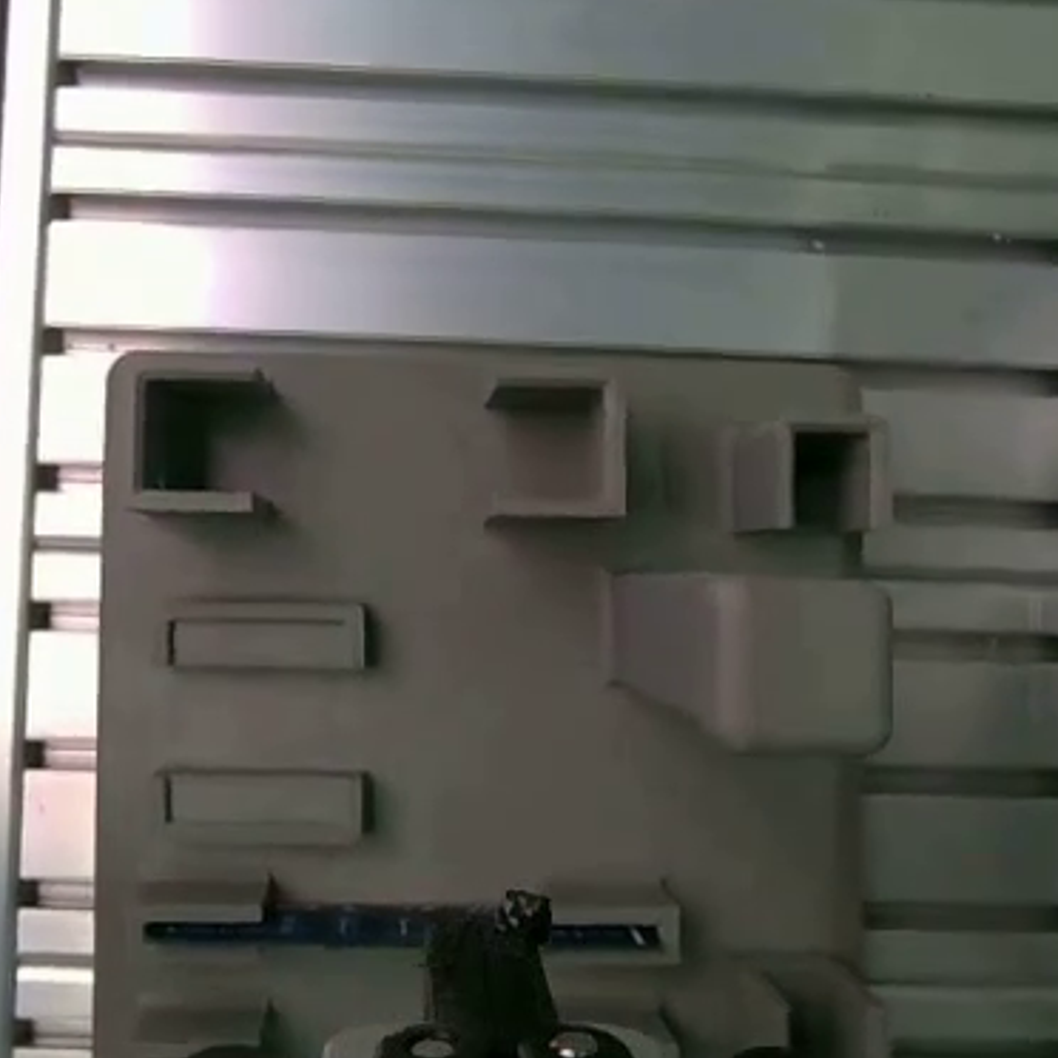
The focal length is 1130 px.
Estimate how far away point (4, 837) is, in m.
0.32
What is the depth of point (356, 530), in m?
0.32
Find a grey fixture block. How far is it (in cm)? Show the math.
Location: (772, 666)
Edge pixels: (750, 578), (750, 752)
Span in pixels = 752 − 578 = 174 px
Physical span ≈ 2.8 cm
Depth = focal length × physical span / span in pixels = 1130 × 2.8 / 174 = 18.2 cm
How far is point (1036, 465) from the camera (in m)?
0.33
